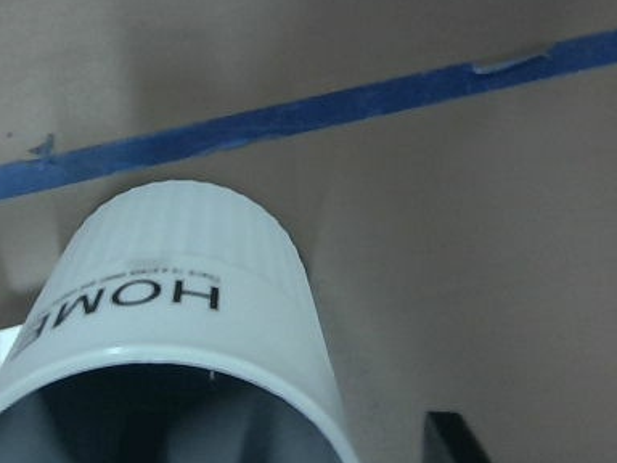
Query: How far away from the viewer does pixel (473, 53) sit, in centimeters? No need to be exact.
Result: approximately 21 cm
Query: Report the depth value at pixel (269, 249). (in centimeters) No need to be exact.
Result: approximately 19 cm
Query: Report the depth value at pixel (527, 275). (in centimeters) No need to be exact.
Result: approximately 24 cm
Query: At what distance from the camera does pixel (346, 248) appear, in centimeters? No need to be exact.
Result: approximately 23 cm
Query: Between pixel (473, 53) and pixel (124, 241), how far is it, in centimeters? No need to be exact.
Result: approximately 11 cm
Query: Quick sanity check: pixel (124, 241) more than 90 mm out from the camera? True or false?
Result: true
